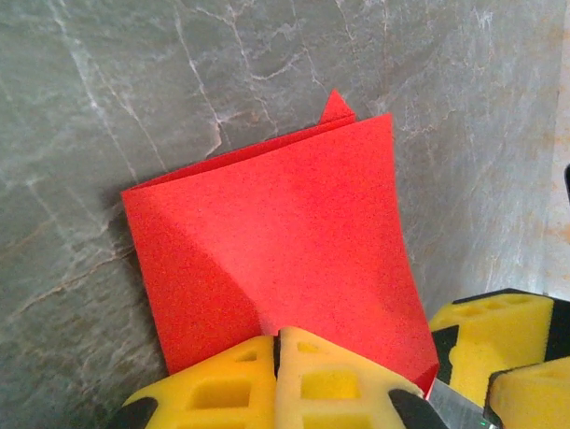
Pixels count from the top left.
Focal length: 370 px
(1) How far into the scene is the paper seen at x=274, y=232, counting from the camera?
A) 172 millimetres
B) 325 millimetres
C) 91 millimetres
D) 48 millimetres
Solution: C
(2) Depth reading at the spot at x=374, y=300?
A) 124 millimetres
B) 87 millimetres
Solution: A
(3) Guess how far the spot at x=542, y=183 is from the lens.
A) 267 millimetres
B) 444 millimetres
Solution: B
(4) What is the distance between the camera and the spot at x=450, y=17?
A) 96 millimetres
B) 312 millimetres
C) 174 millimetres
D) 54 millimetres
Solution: C
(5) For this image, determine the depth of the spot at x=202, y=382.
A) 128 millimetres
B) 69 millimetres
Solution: B
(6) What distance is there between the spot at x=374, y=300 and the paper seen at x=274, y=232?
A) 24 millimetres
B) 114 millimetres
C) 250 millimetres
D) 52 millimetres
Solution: D
